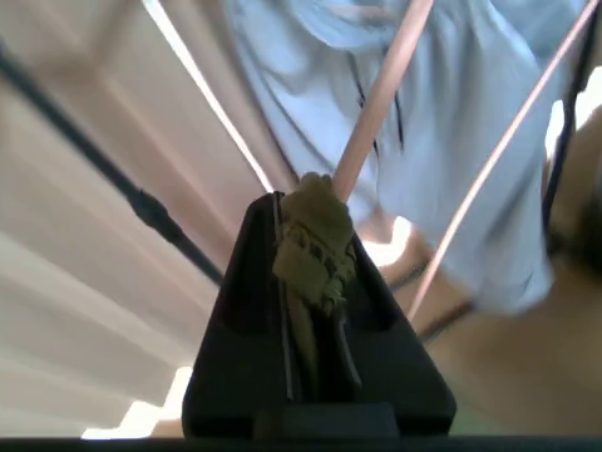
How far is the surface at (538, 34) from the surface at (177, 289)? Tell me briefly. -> ~32.8 inches
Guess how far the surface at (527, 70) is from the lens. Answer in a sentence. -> I'd estimate 15.4 inches.
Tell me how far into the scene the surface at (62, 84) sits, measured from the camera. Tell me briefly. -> Roughly 20.9 inches.
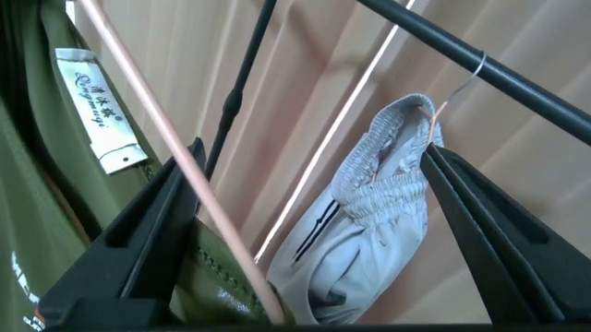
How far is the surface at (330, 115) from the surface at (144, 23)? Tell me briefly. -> ~24.0 inches
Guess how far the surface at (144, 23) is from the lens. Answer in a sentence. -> I'd estimate 32.9 inches.
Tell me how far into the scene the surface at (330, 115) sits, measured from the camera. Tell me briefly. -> Roughly 24.9 inches.
